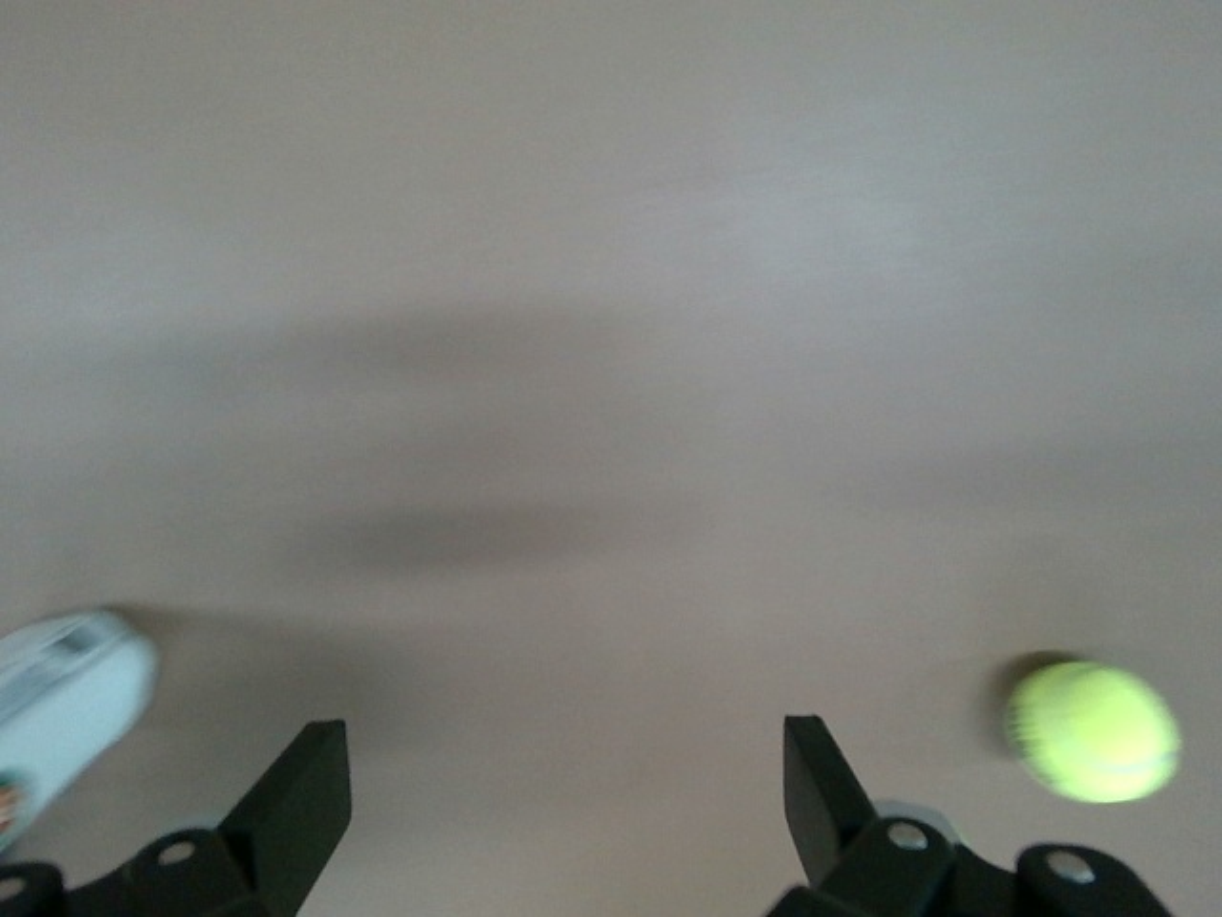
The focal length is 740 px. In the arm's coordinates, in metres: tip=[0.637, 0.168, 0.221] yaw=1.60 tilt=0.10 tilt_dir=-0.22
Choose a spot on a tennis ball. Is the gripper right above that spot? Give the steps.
Tennis ball: at (1093, 730)
Where the gripper would land: (600, 485)
Error right in the image ≈ 0.241 m
Error up in the image ≈ -0.115 m
Image right, in the arm's axes = (cos(yaw), sin(yaw)) = (cos(1.60), sin(1.60)) = (-0.029, 1.000)
Image up, in the arm's axes = (-sin(yaw), cos(yaw)) = (-1.000, -0.029)
Move = error right * image right + error up * image up = 0.241 * (-0.029, 1.000) + (-0.115) * (-1.000, -0.029) = (0.108, 0.244) m
New position = tip + move = (0.637, 0.168) + (0.108, 0.244) = (0.745, 0.412) m
Distance to move = sqrt(0.108^2 + 0.244^2) = 0.267 m
Lined up (within 0.02 m)? 0.267 >= 0.02, so no
